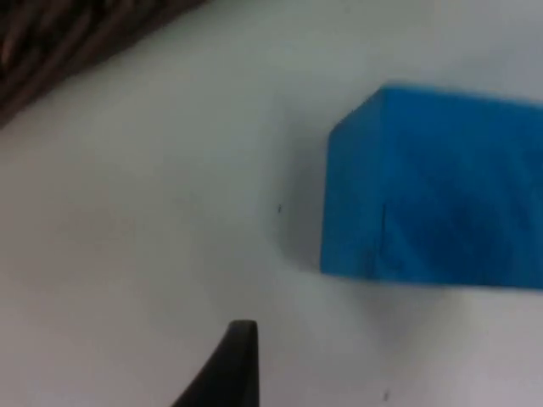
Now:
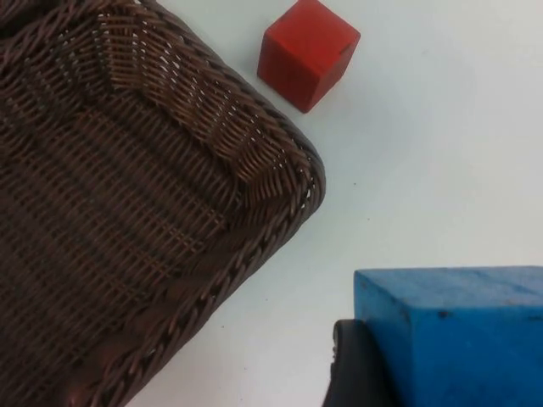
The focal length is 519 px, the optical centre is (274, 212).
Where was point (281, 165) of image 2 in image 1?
out of view
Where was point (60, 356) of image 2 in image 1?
out of view
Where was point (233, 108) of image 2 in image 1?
out of view
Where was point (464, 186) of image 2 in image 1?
out of view
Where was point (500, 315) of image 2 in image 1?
moved
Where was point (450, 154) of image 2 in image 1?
out of view
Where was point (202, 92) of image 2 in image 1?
out of view
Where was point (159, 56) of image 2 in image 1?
out of view
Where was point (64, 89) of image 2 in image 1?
out of view
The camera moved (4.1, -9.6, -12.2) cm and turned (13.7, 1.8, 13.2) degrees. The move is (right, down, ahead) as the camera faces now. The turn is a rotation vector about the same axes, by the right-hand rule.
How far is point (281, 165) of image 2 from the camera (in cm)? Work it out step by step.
In image 1: out of view, so can't triangulate
Estimated depth ≈ 31.2 cm
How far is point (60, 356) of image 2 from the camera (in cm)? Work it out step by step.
In image 1: out of view, so can't triangulate
Estimated depth ≈ 29.2 cm
